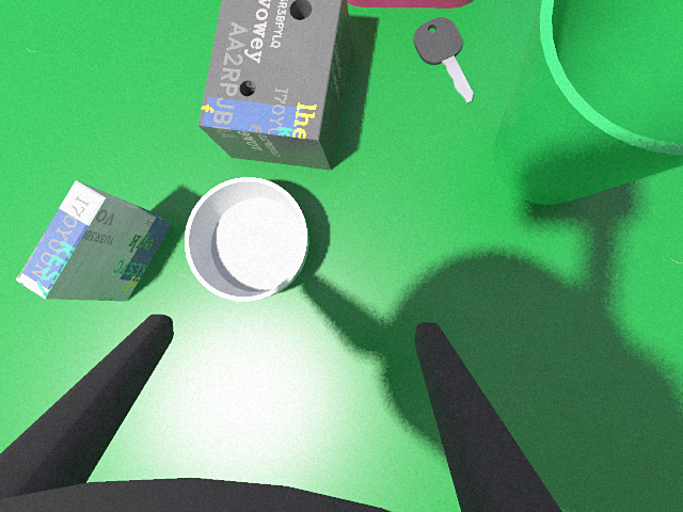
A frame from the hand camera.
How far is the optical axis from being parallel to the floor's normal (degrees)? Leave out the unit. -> 8
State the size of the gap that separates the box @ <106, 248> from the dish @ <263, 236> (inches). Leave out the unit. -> 0.7
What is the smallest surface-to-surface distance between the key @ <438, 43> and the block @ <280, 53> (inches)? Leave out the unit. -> 1.2
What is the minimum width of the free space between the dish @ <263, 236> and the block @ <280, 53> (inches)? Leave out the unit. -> 0.6
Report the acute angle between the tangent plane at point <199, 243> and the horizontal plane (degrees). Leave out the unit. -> 82
